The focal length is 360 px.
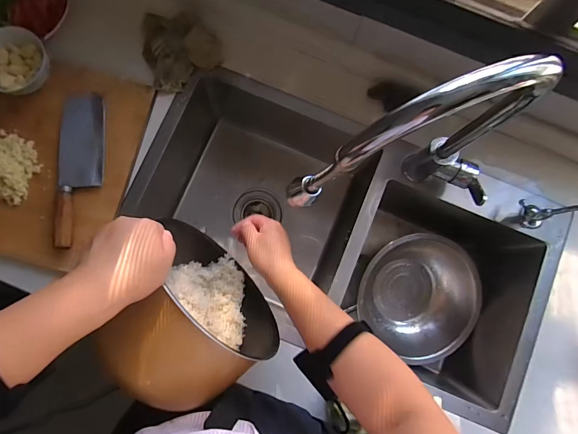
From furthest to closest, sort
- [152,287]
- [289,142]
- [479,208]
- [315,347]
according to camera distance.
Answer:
[289,142] > [479,208] > [315,347] > [152,287]

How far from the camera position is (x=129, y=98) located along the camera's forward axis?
0.624 meters

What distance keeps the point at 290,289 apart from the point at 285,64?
45.2cm

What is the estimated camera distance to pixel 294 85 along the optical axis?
701 millimetres

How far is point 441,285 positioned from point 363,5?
1.932 ft

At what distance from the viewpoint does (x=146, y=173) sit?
0.624 m

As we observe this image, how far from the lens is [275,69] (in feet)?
2.294

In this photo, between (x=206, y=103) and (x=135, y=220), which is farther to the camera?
(x=206, y=103)

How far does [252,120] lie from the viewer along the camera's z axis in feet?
3.125

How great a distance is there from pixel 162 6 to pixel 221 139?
0.362 meters

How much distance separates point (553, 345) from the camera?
0.623 m

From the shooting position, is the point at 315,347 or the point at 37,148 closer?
the point at 315,347

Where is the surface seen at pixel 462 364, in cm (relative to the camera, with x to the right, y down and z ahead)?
(35.6, 30.5, 75.2)

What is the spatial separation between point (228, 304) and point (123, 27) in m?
0.534

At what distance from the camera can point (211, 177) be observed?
0.998m

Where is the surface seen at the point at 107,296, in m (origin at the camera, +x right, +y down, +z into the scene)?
(-0.160, 0.070, 0.310)

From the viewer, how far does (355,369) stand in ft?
1.346

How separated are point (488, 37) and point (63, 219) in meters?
0.729

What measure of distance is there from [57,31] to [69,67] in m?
0.072

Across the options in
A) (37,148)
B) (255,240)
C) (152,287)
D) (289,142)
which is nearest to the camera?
(152,287)

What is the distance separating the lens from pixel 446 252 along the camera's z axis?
76.8 centimetres

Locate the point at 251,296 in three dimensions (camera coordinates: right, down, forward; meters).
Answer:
(-0.061, 0.129, 0.576)

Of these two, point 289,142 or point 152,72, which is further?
point 289,142
